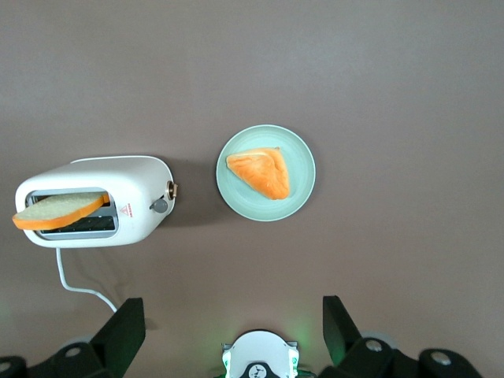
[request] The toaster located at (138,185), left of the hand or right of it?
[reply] left
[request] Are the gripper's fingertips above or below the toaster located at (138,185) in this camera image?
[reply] below
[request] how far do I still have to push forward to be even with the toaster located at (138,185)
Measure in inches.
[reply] 13.5 in
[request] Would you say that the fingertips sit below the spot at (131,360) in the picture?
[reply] no
